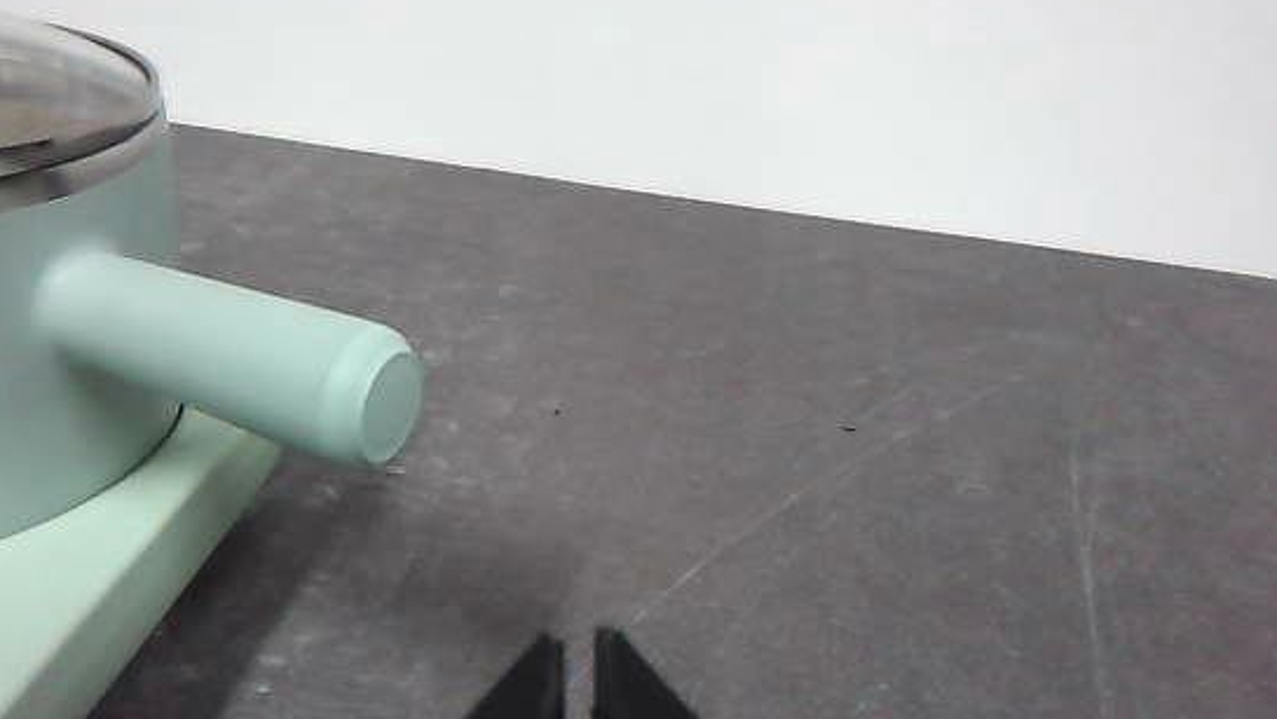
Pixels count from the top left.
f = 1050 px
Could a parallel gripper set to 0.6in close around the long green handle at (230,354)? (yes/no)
no

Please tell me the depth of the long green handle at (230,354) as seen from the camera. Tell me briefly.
From where the picture was taken, the long green handle at (230,354) is about 8.8in away.

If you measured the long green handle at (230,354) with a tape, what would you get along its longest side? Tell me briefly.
The actual length of the long green handle at (230,354) is close to 3.5in.

